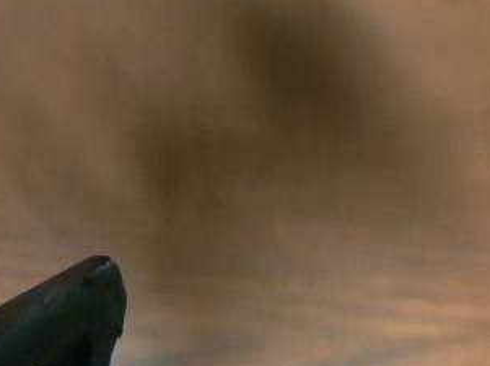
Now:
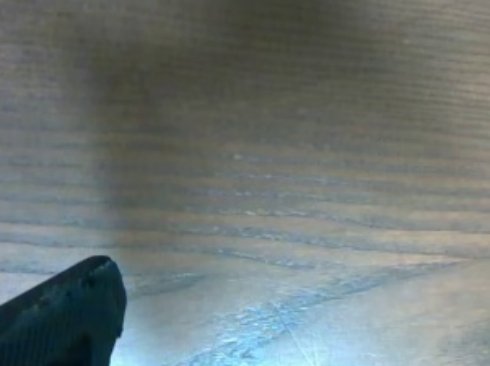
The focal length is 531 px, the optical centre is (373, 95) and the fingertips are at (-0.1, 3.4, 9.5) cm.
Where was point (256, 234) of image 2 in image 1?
[296, 302]
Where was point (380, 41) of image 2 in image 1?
[400, 133]
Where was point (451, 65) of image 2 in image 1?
[465, 153]
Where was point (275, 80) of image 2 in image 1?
[312, 167]
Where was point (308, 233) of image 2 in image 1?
[341, 302]
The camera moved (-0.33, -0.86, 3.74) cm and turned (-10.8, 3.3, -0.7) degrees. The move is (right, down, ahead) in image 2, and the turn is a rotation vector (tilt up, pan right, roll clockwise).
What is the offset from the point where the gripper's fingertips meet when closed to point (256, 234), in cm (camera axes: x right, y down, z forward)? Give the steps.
In image 1: (296, 302)
Lens distortion: small
Without the rotation = (296, 302) rotated by (10.8, -3.3, 0.7) degrees = (267, 194)
Shift in y = 194 - 234 = -40 px
Pixels from centre = 194 - 95 = 99 px
Depth = (focal length * move down - pixels from centre * move ahead) / shift = (531 * (-0.86) - 99 * 3.74) / (-40) = (-456.66 - 370.26) / (-40) = -826.92 / (-40) = 20.7 cm
Right of the camera = (x - centre x) * depth / focal length = (256 - 373) * 20.7 / 531 = -4.6 cm
Down from the camera = (y - centre y) * depth / focal length = (234 - 95) * 20.7 / 531 = 5.4 cm
Offset = (right, down, depth) - fingertips = (-4.6, 5.4, 20.7) - (-0.1, 3.4, 9.5) = (-4.5, 2.0, 11.2) cm
Is that point where the fingertips would close? no
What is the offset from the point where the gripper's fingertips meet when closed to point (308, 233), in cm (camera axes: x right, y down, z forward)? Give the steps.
In image 1: (341, 302)
Lens distortion: small
Without the rotation = (341, 302) rotated by (10.8, -3.3, 0.7) degrees = (311, 194)
Shift in y = 194 - 233 = -39 px
Pixels from centre = 194 - 95 = 99 px
Depth = (focal length * move down - pixels from centre * move ahead) / shift = (531 * (-0.86) - 99 * 3.74) / (-39) = (-456.66 - 370.26) / (-39) = -826.92 / (-39) = 21.2 cm
Right of the camera = (x - centre x) * depth / focal length = (308 - 373) * 21.2 / 531 = -2.6 cm
Down from the camera = (y - centre y) * depth / focal length = (233 - 95) * 21.2 / 531 = 5.5 cm
Offset = (right, down, depth) - fingertips = (-2.6, 5.5, 21.2) - (-0.1, 3.4, 9.5) = (-2.5, 2.1, 11.7) cm
Is that point where the fingertips would close? no
